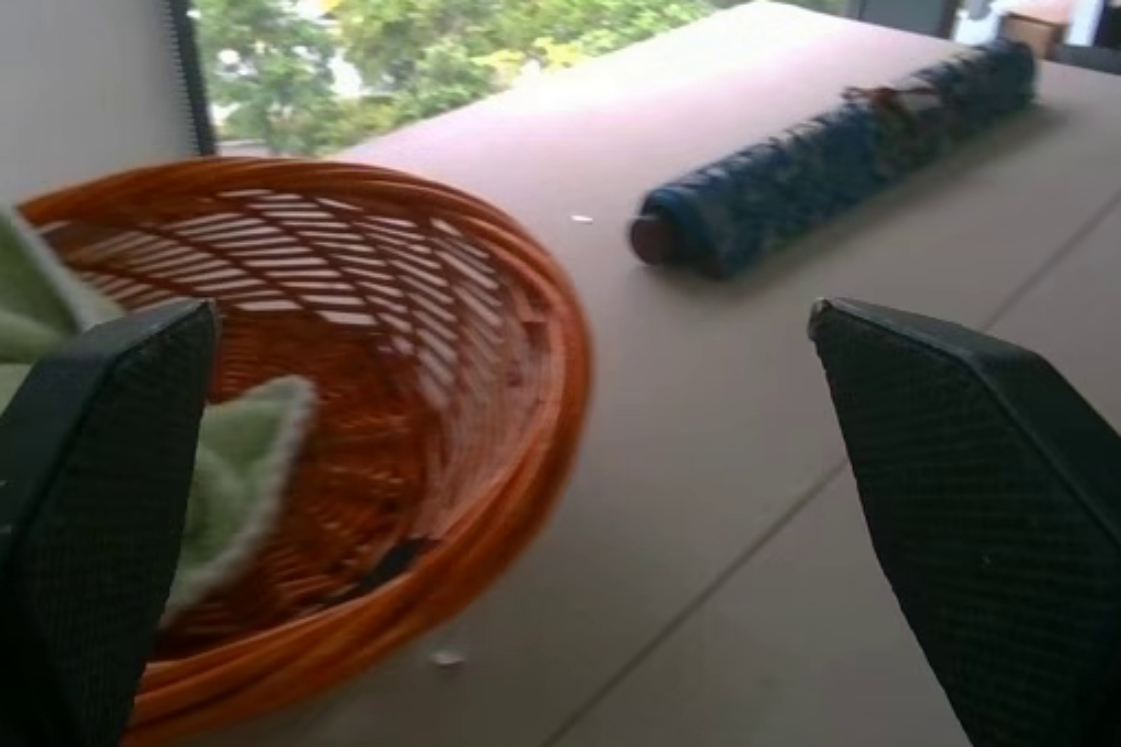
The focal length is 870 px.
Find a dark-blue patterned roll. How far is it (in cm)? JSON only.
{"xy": [831, 155], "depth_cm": 51.9}
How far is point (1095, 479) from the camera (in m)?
0.063
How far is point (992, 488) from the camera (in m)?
0.071
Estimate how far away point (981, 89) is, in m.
0.602
